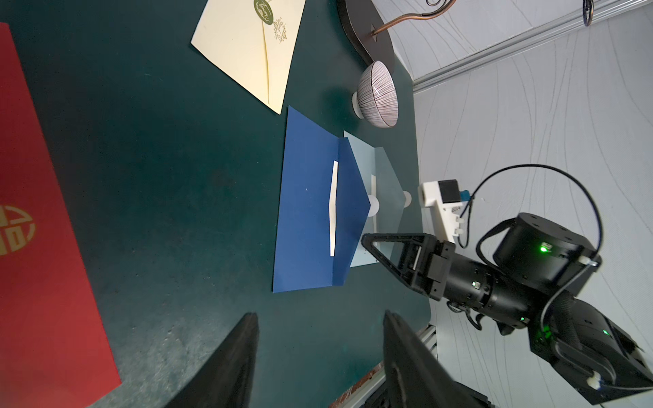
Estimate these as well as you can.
Question: If a marble started at the red envelope seen at x=57, y=366 and rolled straight toward the right edge of the photo, would it cross the photo's centre line?
Answer: Yes

Question: From the camera's perspective, is 'to the left of the red envelope seen at x=57, y=366' a wrong description of where the green seal is?
Answer: Yes

Question: If the two were slid sideways, each keeping its distance from the camera, until they overlapped in the picture, which of the red envelope seen at x=57, y=366 or the green seal would be on top?
Answer: The red envelope

Question: Switching sharp focus from the red envelope seen at x=57, y=366 to the green seal, should the focus distance move nearer or farther?
Answer: Farther

